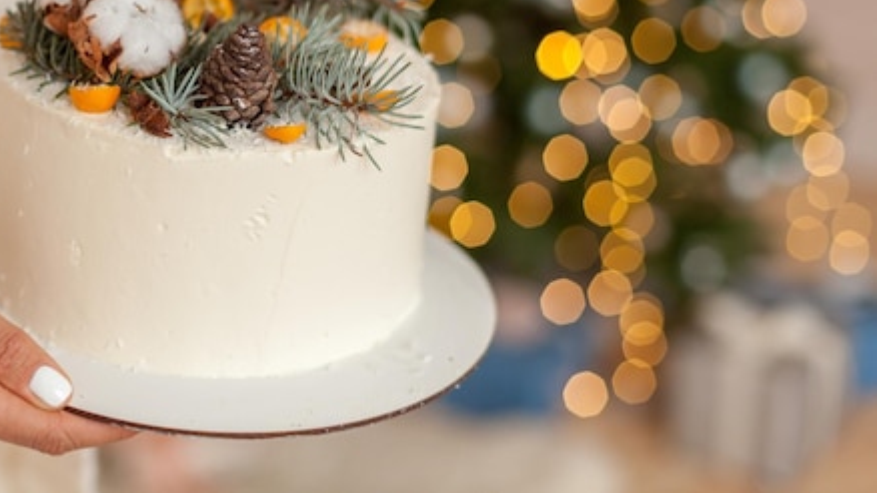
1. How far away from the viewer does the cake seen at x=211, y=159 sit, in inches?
Approximately 34.9 in.
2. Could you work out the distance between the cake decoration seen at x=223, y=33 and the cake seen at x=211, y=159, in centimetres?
Approximately 6.2 cm.
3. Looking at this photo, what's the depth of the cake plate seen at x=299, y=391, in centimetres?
Approximately 92.2 cm.
